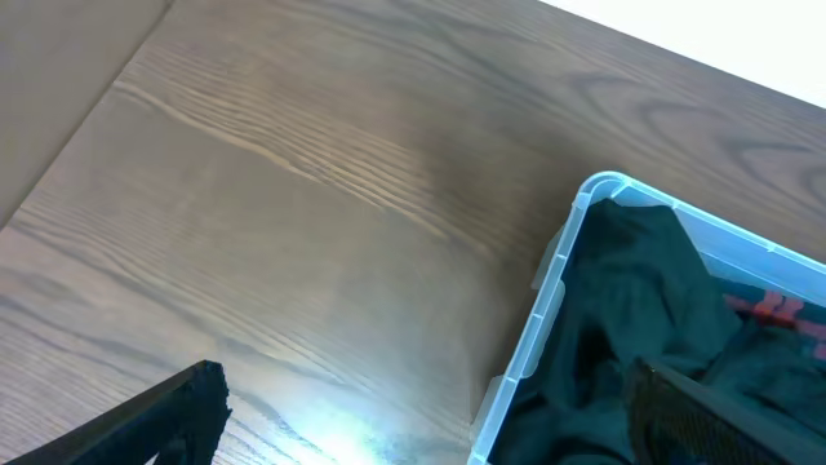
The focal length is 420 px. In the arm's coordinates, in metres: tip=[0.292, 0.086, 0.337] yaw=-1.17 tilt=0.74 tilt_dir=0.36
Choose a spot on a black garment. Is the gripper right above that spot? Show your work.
Black garment: at (643, 308)
Going straight down, the gripper lands at: (399, 362)
Gap right in the image: about 0.198 m
Gap up in the image: about 0.045 m
Image right, in the arm's axes = (cos(yaw), sin(yaw)) = (cos(-1.17), sin(-1.17)) = (0.390, -0.921)
Image up, in the arm's axes = (-sin(yaw), cos(yaw)) = (0.921, 0.390)
Move = gap right * image right + gap up * image up = 0.198 * (0.390, -0.921) + 0.045 * (0.921, 0.390) = (0.119, -0.165) m
Goal = tip + move = (0.292, 0.086) + (0.119, -0.165) = (0.411, -0.079) m
Length of the move = sqrt(0.119^2 + (-0.165)^2) = 0.203 m
Lined up (within 0.02 m)? 0.203 >= 0.02, so no
